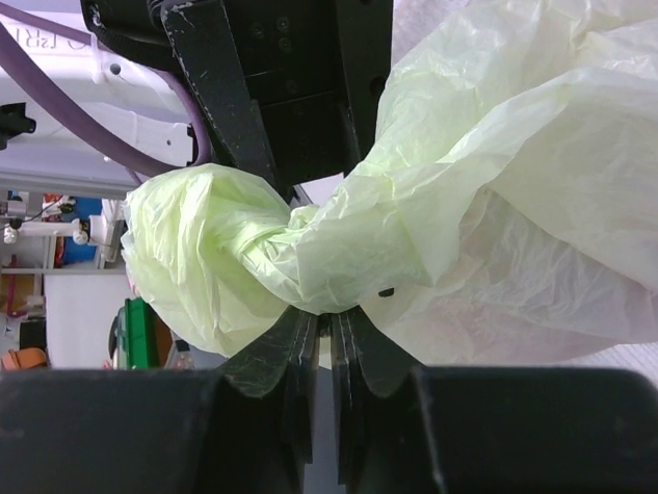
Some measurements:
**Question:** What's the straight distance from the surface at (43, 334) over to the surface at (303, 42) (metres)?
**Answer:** Around 2.92 m.

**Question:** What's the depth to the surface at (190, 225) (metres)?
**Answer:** Close to 0.13 m.

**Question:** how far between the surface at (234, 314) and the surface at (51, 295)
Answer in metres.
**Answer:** Roughly 2.98 m.

